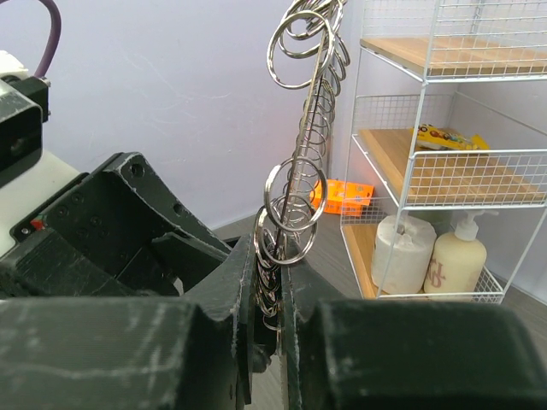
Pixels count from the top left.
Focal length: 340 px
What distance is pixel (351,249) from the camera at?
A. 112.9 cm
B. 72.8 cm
B
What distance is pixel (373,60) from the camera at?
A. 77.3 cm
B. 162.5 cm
A
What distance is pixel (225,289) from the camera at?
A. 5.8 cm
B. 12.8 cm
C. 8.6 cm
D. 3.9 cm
C
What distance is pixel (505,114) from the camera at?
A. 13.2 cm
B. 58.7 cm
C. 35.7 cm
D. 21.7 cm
B
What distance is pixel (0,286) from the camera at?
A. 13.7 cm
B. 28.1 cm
A
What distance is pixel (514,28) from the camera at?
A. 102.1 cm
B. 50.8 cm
B
